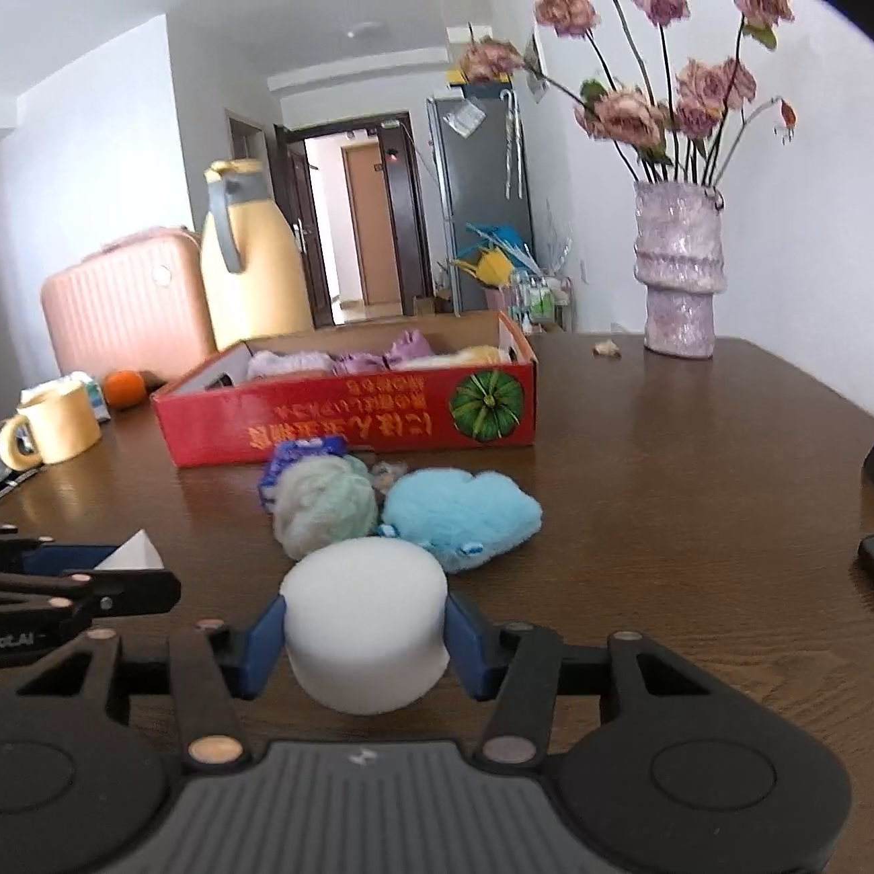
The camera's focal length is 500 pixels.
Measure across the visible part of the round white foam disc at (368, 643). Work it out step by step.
True size: about 5.0 cm
Opposite edges: (359, 539), (375, 713)
Size in the image = sqrt((375 - 359)^2 + (713 - 539)^2) = 175 px
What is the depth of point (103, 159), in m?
2.353
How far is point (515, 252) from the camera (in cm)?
228.8
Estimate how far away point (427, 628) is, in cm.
12.6
